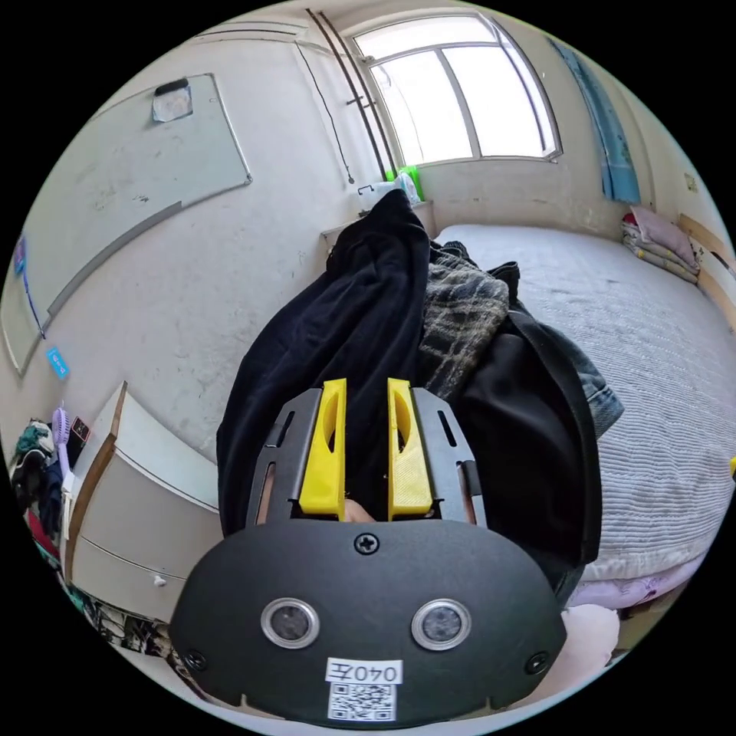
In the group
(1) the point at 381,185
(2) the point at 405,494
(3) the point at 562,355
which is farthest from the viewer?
(1) the point at 381,185

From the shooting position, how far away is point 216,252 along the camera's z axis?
0.69 meters

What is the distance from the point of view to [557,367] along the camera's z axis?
0.14 meters

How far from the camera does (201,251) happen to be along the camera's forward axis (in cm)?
62.9

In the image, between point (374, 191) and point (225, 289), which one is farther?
point (374, 191)

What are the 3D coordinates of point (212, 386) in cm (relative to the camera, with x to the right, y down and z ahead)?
(-66.2, 4.3, 76.2)

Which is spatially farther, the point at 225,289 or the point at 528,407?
the point at 225,289

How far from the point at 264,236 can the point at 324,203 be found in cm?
54.4

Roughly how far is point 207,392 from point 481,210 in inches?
98.00

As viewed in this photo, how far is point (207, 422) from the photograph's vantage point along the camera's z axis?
742mm

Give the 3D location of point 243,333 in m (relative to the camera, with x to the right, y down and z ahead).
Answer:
(-0.577, -0.192, 0.868)

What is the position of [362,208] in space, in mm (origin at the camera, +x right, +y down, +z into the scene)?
(-68, -1291, 1384)

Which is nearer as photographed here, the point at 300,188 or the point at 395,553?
the point at 395,553

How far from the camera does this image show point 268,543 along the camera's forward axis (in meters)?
0.04

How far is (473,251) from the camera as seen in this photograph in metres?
0.98

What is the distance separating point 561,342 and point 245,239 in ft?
3.78

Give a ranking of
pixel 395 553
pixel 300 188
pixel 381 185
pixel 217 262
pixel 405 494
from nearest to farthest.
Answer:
pixel 395 553 → pixel 405 494 → pixel 217 262 → pixel 300 188 → pixel 381 185

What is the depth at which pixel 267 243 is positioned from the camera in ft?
2.89

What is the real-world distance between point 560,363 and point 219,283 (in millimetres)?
1067

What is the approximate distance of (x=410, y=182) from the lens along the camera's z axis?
1422 mm

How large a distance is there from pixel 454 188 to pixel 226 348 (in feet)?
7.53

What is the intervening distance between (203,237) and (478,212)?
2.18 metres

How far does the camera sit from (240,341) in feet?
2.82
